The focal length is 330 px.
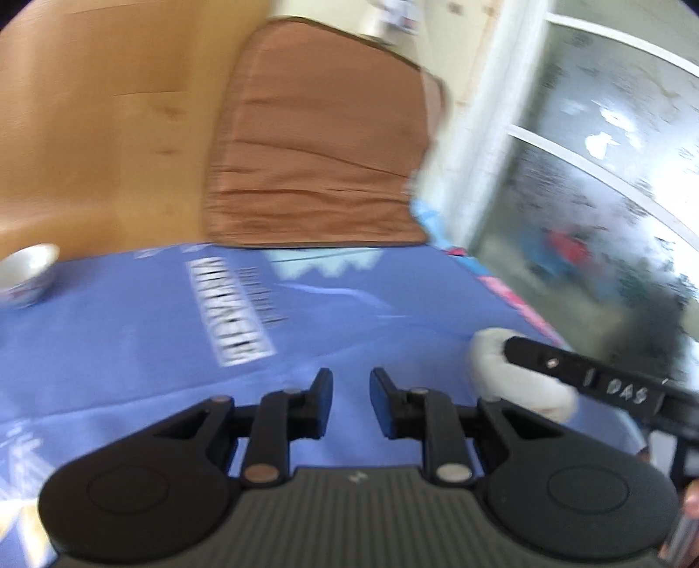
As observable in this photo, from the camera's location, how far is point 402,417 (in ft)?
0.320

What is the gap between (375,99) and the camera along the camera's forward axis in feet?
1.333

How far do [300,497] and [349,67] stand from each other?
18.12 inches

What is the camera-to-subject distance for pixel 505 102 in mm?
490

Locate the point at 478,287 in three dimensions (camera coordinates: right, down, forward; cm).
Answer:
(16.5, -1.9, 43.2)

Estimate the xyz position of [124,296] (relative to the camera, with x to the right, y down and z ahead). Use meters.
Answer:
(-0.224, -0.004, 0.253)

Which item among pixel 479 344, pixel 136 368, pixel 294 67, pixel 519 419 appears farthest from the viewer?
pixel 294 67

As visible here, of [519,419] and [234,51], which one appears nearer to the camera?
[519,419]

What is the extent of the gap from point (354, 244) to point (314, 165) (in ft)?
0.425

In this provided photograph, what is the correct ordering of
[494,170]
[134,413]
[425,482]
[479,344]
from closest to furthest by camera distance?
[425,482] → [134,413] → [479,344] → [494,170]

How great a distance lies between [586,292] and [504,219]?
0.213 m

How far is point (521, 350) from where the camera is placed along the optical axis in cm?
17.3

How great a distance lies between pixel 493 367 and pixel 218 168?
390 millimetres

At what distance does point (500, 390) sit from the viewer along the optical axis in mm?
229

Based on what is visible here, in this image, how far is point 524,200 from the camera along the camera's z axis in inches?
20.85

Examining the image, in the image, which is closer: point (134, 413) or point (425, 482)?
point (425, 482)

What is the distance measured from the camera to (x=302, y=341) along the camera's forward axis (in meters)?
0.268

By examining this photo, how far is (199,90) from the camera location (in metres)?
0.298

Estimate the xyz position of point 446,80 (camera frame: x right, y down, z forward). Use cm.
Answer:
(15.5, -39.3, 46.9)

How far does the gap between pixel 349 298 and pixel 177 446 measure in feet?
0.897

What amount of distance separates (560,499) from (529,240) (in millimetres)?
591

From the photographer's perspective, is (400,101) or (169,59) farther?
(400,101)

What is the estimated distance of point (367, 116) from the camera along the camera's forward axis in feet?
1.374
